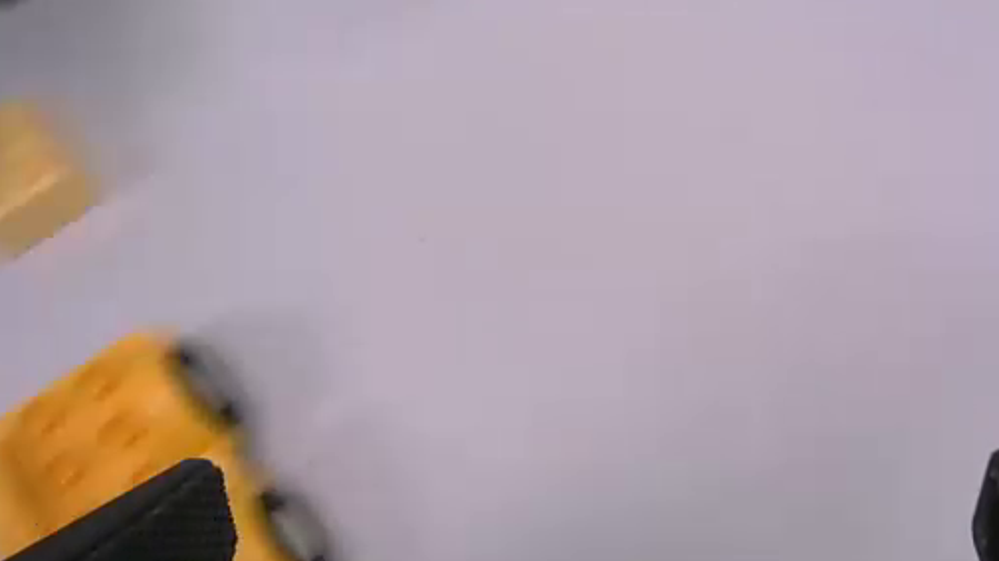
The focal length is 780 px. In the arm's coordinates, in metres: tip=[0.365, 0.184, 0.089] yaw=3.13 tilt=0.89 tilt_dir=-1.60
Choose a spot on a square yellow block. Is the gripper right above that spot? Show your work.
Square yellow block: pixel (22, 181)
Going straight down, the gripper lands at: (597, 542)
Offset right in the picture ≈ -0.170 m
Offset up in the picture ≈ 0.099 m
Picture right, in the arm's axes = (cos(yaw), sin(yaw)) = (cos(3.13), sin(3.13)) = (-1.000, 0.012)
Picture up, in the arm's axes = (-sin(yaw), cos(yaw)) = (-0.012, -1.000)
Move = offset right × picture right + offset up × picture up = -0.170 × (-1.000, 0.012) + 0.099 × (-0.012, -1.000) = (0.169, -0.101) m
Goal = tip + move = (0.365, 0.184) + (0.169, -0.101) = (0.534, 0.083) m
Length of the move = √(0.169² + (-0.101)²) = 0.197 m
Lined up (within 0.02 m)? 0.197 ≥ 0.02, so no
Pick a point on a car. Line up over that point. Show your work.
Car: pixel (153, 403)
Going straight down, the gripper lands at: (597, 542)
Offset right in the picture ≈ -0.111 m
Offset up in the picture ≈ 0.032 m
Picture right, in the arm's axes = (cos(yaw), sin(yaw)) = (cos(3.13), sin(3.13)) = (-1.000, 0.012)
Picture up, in the arm's axes = (-sin(yaw), cos(yaw)) = (-0.012, -1.000)
Move = offset right × picture right + offset up × picture up = -0.111 × (-1.000, 0.012) + 0.032 × (-0.012, -1.000) = (0.111, -0.033) m
Goal = tip + move = (0.365, 0.184) + (0.111, -0.033) = (0.476, 0.151) m
Length of the move = √(0.111² + (-0.033)²) = 0.116 m
Lined up before the move (within 0.02 m)? 0.116 ≥ 0.02, so no
